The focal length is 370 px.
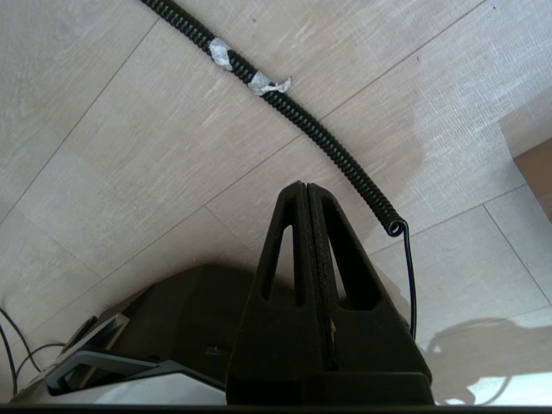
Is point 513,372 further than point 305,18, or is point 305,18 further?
point 513,372

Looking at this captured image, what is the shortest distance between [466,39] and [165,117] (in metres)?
0.359

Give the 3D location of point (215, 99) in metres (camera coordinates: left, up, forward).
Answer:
(0.076, 0.133, 0.464)

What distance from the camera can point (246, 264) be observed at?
59.9 cm

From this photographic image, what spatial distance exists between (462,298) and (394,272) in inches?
3.94

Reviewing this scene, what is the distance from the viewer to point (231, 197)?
1.760 feet

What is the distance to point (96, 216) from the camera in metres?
0.636

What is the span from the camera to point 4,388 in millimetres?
1192

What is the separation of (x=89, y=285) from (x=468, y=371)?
27.97 inches

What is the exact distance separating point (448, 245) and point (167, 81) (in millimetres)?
413

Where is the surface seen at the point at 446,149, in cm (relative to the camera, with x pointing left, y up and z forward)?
(-19.1, 6.5, 42.3)

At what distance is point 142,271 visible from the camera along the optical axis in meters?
0.679

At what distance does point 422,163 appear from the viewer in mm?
438

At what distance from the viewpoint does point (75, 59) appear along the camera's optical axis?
487mm

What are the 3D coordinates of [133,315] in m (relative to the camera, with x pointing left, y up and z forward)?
(0.221, -0.168, 0.575)

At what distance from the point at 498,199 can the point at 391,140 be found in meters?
0.145

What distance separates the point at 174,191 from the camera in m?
0.560

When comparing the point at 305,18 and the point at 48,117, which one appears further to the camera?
the point at 48,117

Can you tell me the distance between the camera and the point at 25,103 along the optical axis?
54.7 centimetres

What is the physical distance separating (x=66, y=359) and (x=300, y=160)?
38.4cm
